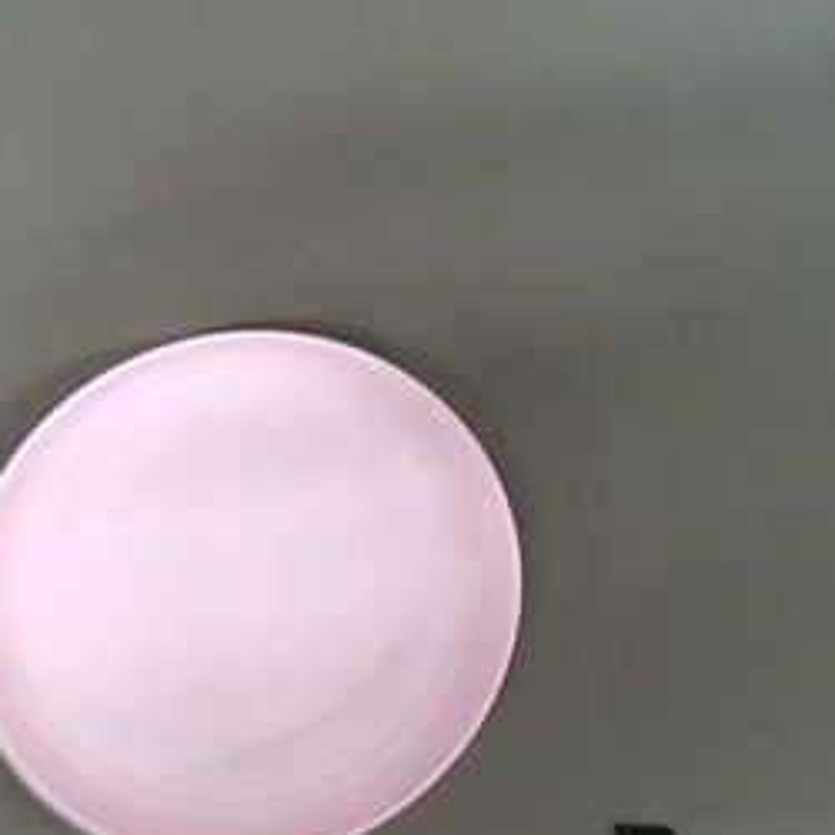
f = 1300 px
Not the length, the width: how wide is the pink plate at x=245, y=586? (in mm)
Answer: 200
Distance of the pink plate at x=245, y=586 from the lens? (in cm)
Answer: 47.8
